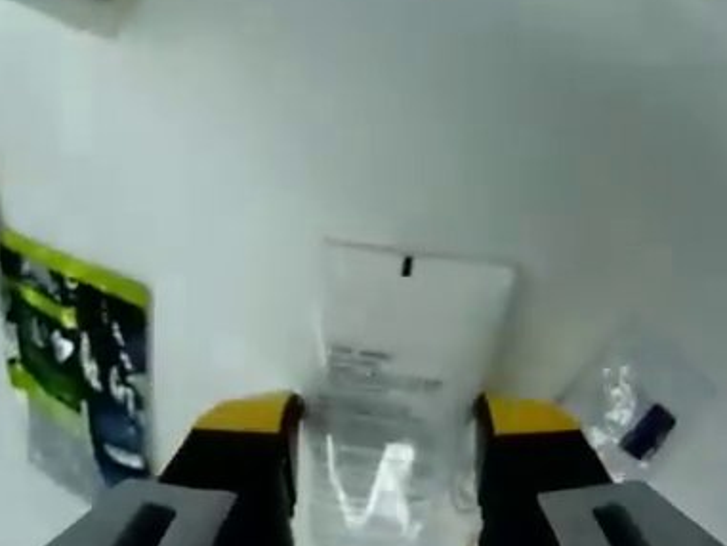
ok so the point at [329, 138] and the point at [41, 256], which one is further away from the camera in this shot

point at [41, 256]

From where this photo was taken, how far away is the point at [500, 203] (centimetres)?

11.8

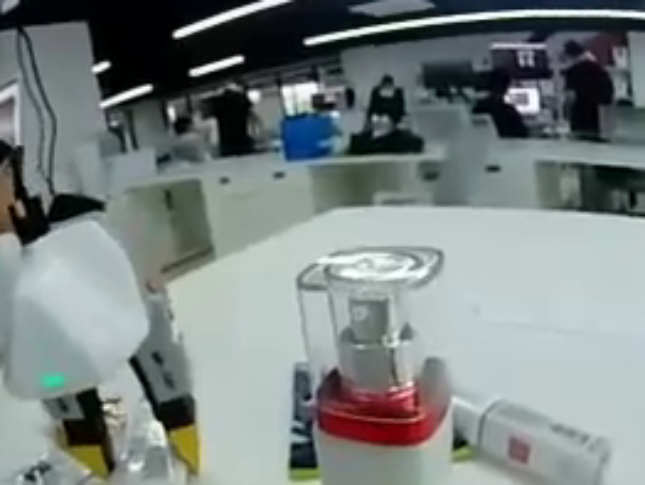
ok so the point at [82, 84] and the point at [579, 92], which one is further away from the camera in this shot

point at [82, 84]

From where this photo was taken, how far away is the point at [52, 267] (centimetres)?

19.6

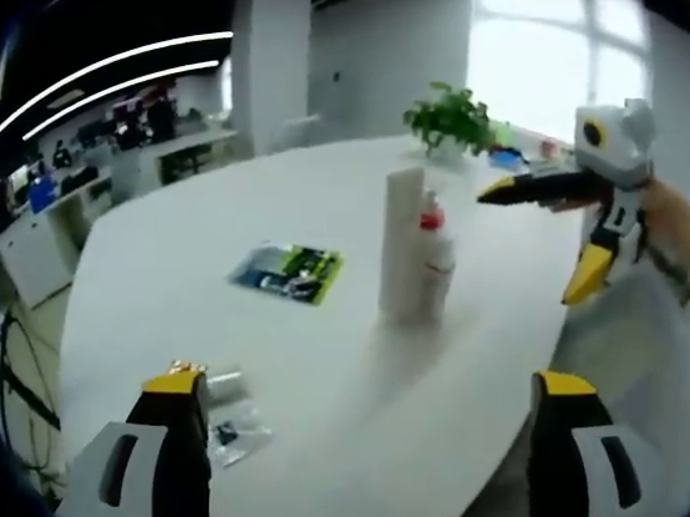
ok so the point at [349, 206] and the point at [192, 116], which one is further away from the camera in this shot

point at [192, 116]

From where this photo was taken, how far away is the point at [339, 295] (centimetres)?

36.4

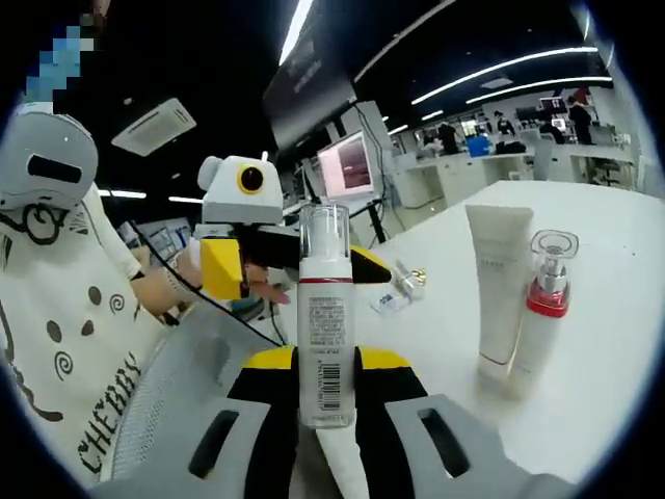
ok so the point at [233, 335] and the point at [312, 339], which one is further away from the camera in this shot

point at [233, 335]

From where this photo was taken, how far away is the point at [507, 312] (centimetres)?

13.2

